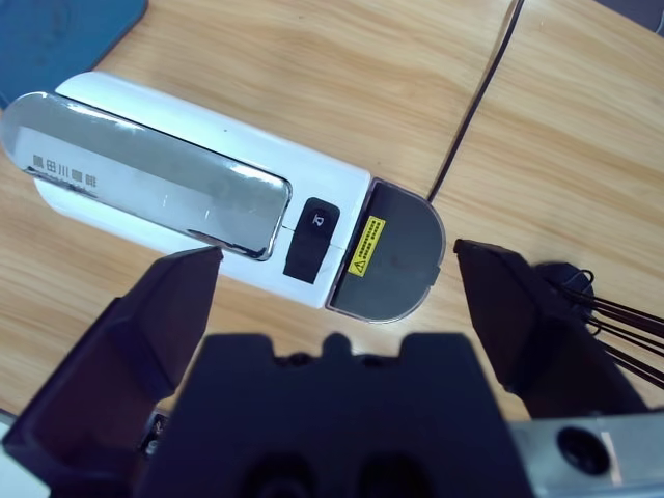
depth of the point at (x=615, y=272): 39.4 cm
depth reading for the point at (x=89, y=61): 36.4 cm
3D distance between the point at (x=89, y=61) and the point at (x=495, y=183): 51.8 cm
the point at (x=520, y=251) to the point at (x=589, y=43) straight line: 26.0 cm
